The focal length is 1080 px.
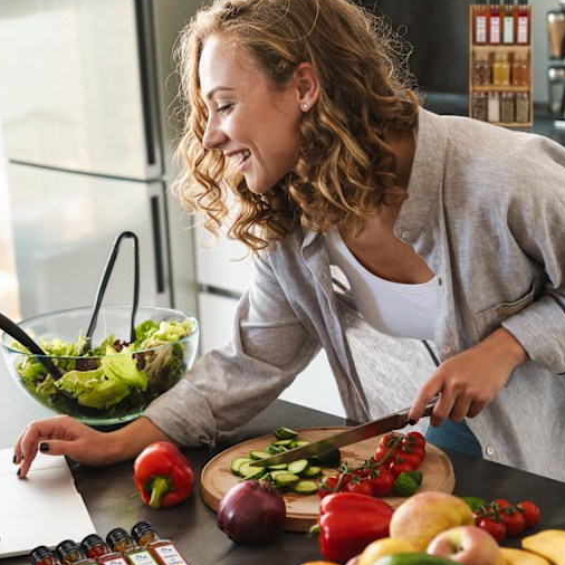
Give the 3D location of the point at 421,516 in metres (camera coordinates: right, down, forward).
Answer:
(0.11, 0.19, 0.87)

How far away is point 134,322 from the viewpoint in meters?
1.74

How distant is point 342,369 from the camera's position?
178 cm

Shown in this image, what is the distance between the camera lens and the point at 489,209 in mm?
1547

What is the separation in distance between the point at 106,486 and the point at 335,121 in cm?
60

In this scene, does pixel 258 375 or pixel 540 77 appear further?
pixel 540 77

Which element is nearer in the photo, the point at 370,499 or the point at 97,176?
the point at 370,499

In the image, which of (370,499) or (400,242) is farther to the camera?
(400,242)

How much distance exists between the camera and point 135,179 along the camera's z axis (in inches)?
140

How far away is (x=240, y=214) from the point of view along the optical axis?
5.57 feet

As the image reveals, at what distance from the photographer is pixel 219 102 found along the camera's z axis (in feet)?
5.01

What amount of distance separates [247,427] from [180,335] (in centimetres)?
18

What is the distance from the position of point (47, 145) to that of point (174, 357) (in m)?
2.30

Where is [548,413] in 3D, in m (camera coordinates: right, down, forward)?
(0.41, 0.20, 1.66)

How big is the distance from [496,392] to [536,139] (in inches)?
16.6

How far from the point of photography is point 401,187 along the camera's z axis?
1.61 metres

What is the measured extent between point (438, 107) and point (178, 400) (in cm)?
224

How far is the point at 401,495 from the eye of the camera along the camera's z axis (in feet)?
4.22

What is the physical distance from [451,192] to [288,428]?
418 mm

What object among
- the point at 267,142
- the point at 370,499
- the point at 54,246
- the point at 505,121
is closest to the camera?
the point at 370,499

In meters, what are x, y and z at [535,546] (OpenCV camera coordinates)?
(0.22, 0.23, 0.93)

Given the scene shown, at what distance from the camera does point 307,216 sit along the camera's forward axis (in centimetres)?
164

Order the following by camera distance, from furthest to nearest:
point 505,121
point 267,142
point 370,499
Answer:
point 505,121 > point 267,142 > point 370,499
